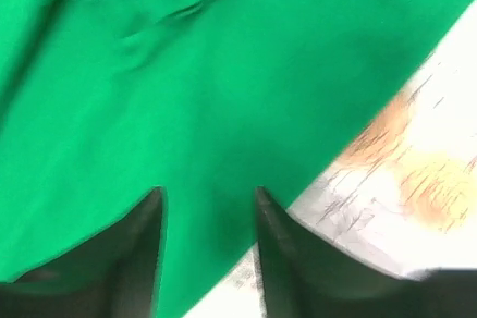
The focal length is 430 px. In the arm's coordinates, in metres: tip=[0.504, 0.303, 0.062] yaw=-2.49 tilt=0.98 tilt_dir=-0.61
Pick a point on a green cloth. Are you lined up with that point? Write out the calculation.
Green cloth: pixel (193, 35)
Spot straight below the gripper: (238, 190)
Offset right in the image ~ -0.019 m
Offset up in the image ~ 0.065 m
Image right, in the arm's axes = (cos(yaw), sin(yaw)) = (cos(-2.49), sin(-2.49)) = (-0.795, -0.606)
Image up, in the arm's axes = (-sin(yaw), cos(yaw)) = (0.606, -0.795)
Move = offset right * image right + offset up * image up = -0.019 * (-0.795, -0.606) + 0.065 * (0.606, -0.795) = (0.054, -0.040) m
Target = tip + move = (0.504, 0.303) + (0.054, -0.040) = (0.558, 0.263) m
Distance to move = sqrt(0.054**2 + (-0.040)**2) = 0.067 m
Lined up (within 0.02 m)? 0.067 >= 0.02, so no
